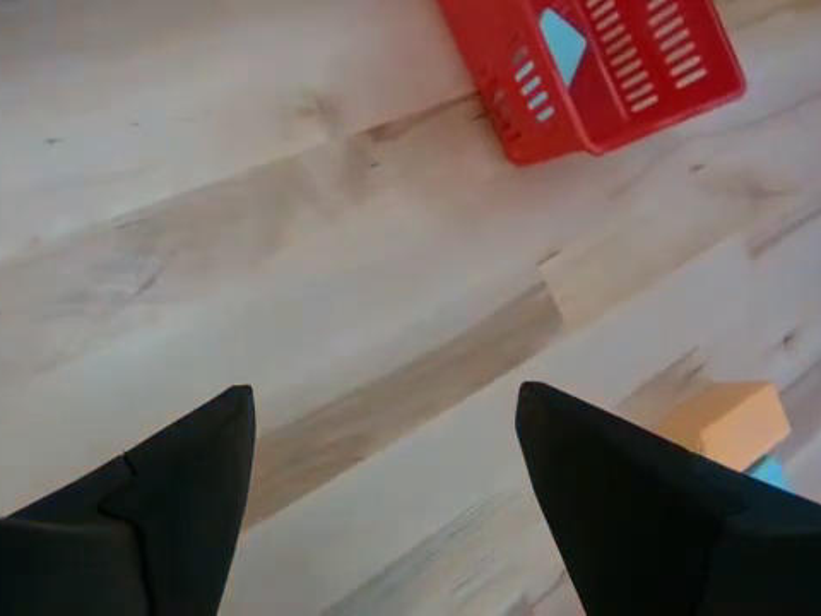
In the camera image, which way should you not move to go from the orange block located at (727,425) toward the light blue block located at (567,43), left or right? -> right
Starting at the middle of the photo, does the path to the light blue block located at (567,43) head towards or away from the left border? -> away from
